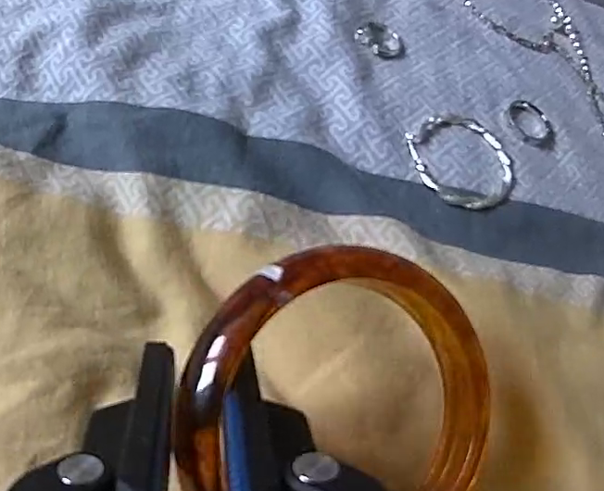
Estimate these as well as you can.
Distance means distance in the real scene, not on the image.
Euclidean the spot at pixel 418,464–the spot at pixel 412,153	4.2 inches
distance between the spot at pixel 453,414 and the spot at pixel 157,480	2.9 inches
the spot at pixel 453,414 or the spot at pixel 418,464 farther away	The spot at pixel 418,464
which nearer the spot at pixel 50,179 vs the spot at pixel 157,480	The spot at pixel 157,480
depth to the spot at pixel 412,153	7.9 inches
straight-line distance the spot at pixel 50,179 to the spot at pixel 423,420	5.2 inches
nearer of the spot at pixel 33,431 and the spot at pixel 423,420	The spot at pixel 33,431
